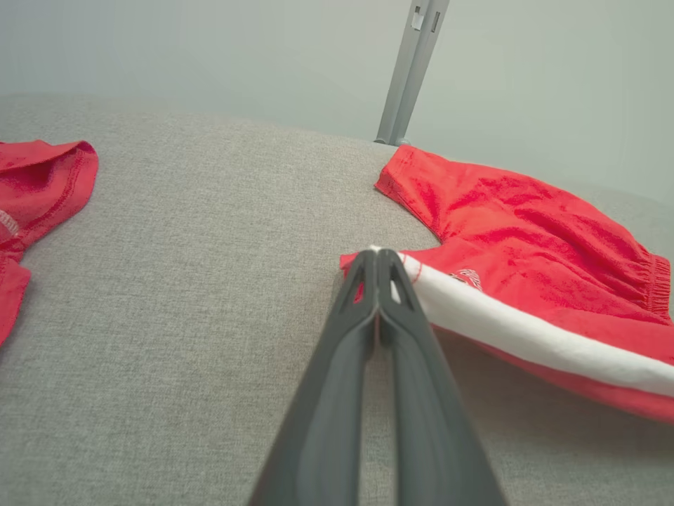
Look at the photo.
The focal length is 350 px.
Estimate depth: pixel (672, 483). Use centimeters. Somewhere near 19.6 centimeters.
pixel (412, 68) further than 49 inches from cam nope
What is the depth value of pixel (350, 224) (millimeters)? The depth is 300 millimeters.
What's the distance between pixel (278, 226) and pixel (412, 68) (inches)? Just about 22.1 inches.
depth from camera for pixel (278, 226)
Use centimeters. Roughly 28.3 centimeters from the viewpoint.
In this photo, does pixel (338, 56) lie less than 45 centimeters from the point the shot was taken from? nope
